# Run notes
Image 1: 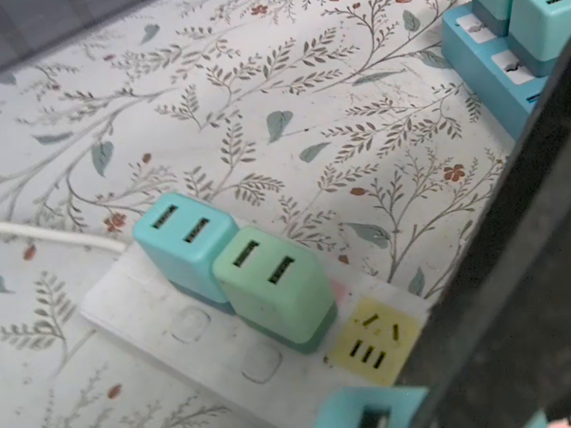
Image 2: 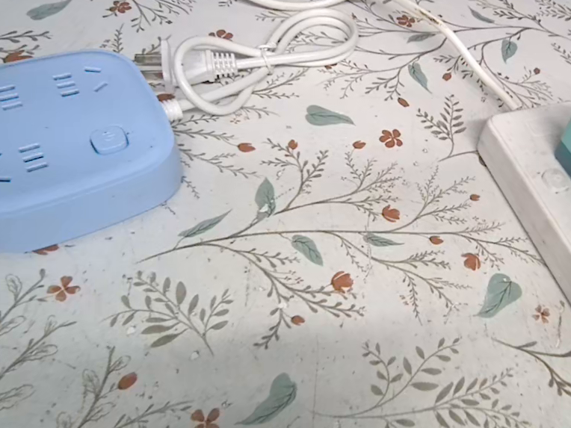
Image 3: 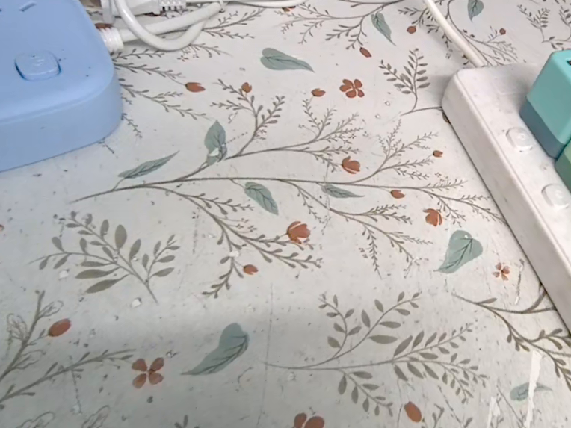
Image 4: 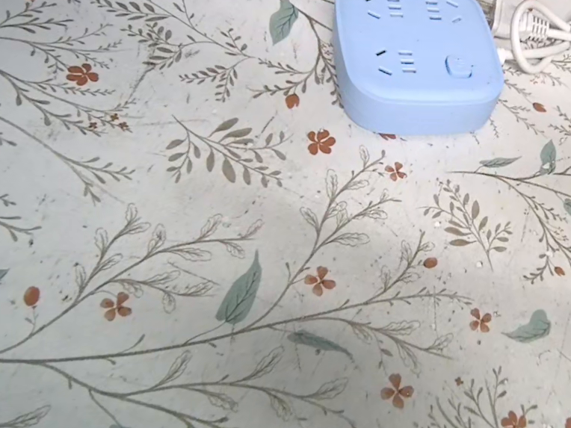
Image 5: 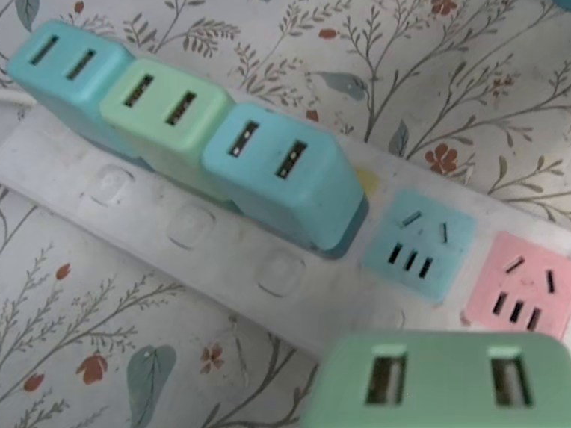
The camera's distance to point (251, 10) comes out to thirty centimetres.
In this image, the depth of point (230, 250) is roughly twenty-one centimetres.
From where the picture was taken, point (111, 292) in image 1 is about twenty-nine centimetres away.
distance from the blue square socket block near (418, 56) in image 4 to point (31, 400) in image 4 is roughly twenty-four centimetres
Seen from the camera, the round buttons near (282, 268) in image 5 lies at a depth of twenty centimetres.
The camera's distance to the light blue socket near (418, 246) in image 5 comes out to eighteen centimetres.
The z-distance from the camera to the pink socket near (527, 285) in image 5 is sixteen centimetres.
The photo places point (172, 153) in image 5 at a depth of eighteen centimetres.
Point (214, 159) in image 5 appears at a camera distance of seventeen centimetres.
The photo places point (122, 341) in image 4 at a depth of twenty-five centimetres.
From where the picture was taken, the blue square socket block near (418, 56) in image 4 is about twenty-nine centimetres away.
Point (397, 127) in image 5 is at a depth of twenty-four centimetres.
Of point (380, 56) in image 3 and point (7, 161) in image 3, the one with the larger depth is point (380, 56) in image 3.
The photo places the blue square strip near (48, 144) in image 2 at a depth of twenty-nine centimetres.
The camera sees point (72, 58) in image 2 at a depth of thirty-three centimetres.
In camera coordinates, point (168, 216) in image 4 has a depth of twenty-eight centimetres.
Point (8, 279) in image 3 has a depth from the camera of twenty-five centimetres.
